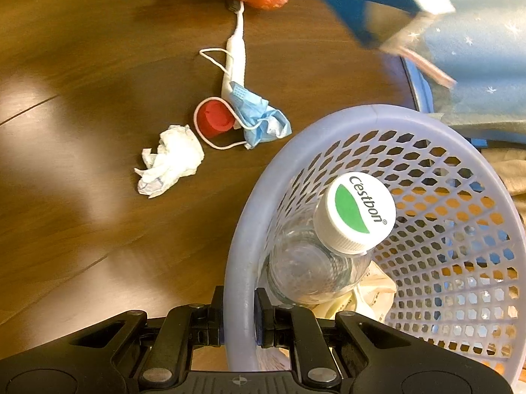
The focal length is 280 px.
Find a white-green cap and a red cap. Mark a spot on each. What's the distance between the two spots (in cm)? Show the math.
White-green cap: pixel (355, 212), depth ≈ 9.8 cm
Red cap: pixel (213, 117), depth ≈ 23.7 cm
Gap in the image plane ≈ 11.4 cm
Depth gap = 23.7 - 9.8 = 13.9 cm
Distance = √(gap in the image plane² + depth gap²) = √(11.4² + 13.9²) = 18.0 cm
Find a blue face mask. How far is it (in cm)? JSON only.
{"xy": [266, 122], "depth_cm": 24.8}
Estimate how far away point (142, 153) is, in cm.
21.6
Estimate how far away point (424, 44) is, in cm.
42.7
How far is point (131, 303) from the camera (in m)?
0.236
